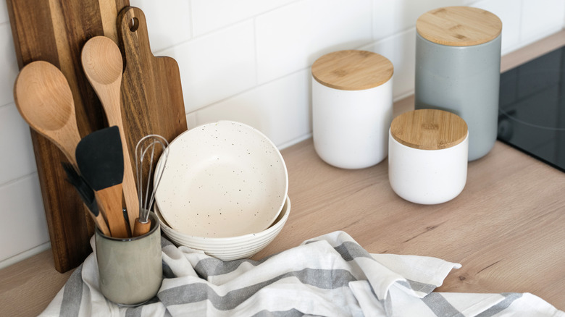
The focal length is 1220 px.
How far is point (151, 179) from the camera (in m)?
1.42
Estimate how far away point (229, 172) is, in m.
1.44
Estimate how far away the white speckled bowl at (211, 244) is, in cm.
137.2
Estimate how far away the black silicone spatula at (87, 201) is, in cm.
126.4
